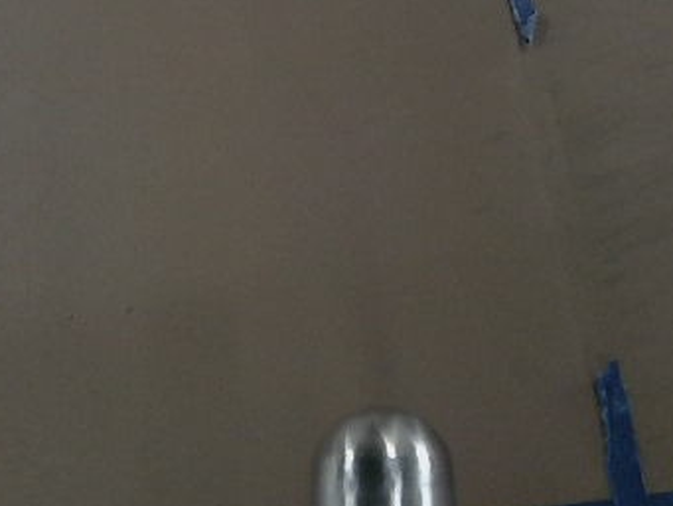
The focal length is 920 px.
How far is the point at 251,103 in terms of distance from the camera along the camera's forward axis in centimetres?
31.5

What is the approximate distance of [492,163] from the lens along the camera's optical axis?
0.29 metres

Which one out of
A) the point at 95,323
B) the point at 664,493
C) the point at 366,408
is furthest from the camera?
the point at 95,323

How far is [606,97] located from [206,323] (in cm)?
14.5

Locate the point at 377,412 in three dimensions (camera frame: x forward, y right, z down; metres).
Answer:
(0.250, 0.011, 0.042)

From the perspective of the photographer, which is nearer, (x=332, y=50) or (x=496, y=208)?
(x=496, y=208)

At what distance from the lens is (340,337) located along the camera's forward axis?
0.29m

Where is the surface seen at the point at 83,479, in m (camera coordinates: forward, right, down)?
(0.293, -0.079, 0.070)

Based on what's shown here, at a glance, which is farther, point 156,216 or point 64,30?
point 64,30

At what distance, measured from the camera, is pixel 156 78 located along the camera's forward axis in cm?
32.7

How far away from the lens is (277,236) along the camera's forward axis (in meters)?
0.30

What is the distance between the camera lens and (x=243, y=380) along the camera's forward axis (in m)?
0.29

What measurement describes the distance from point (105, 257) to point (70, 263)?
13 millimetres

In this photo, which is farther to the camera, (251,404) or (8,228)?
(8,228)

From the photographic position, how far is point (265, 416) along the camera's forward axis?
284mm

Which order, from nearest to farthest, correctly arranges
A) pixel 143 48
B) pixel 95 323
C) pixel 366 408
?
pixel 366 408 → pixel 95 323 → pixel 143 48

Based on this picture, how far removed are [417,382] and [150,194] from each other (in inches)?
4.40

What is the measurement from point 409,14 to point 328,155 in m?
0.06

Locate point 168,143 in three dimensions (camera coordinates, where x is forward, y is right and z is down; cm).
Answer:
(31.8, -5.9, -3.8)

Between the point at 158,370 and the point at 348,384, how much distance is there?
6.2cm

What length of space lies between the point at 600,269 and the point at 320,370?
89 millimetres

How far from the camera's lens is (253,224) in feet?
0.99

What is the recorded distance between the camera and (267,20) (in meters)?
0.32
